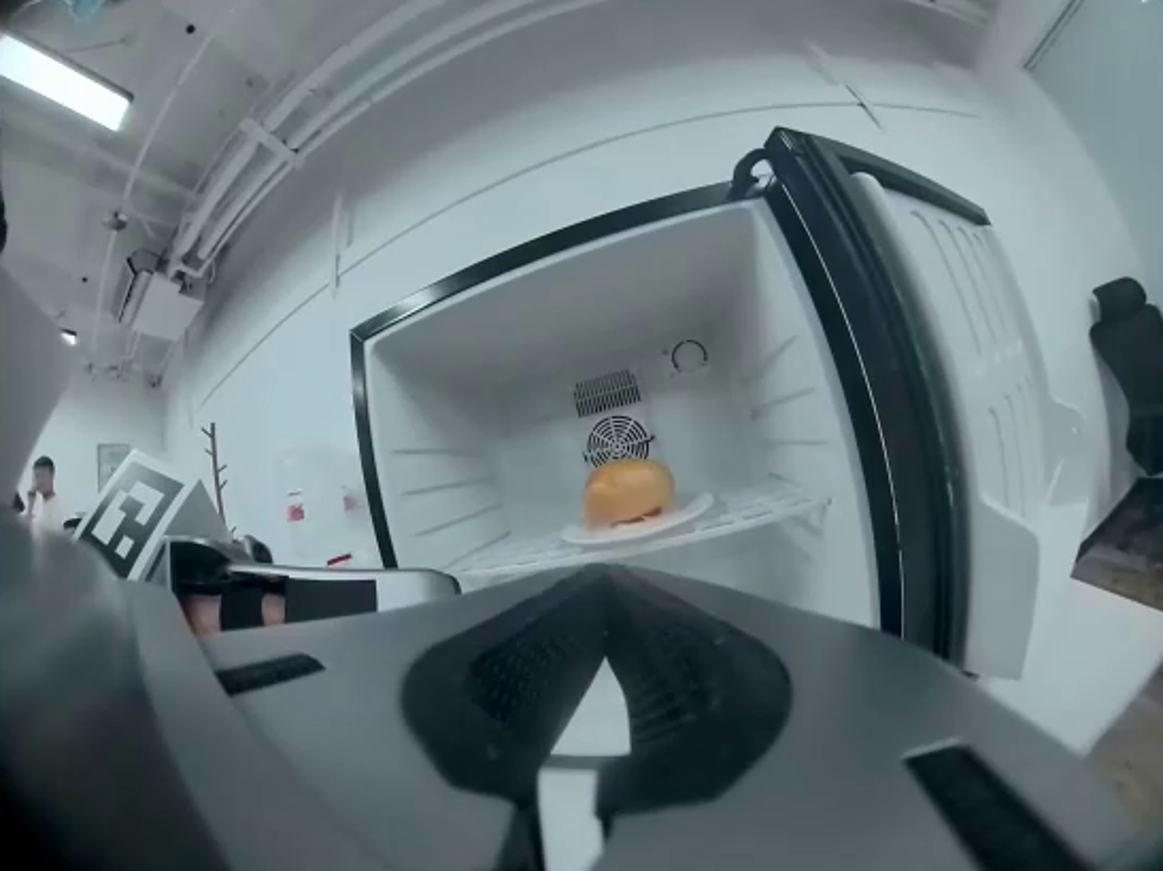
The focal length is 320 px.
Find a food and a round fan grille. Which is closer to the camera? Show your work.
Food: pixel (621, 489), depth ≈ 29.0 cm
Round fan grille: pixel (615, 438), depth ≈ 41.6 cm
Compare the depths: 29.0 < 41.6
Closer to the camera: food
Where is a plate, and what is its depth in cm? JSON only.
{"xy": [634, 534], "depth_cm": 25.5}
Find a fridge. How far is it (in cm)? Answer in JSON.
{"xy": [811, 334], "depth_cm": 19.6}
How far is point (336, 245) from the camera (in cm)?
117.8
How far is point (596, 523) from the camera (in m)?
0.295
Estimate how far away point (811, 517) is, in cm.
25.8
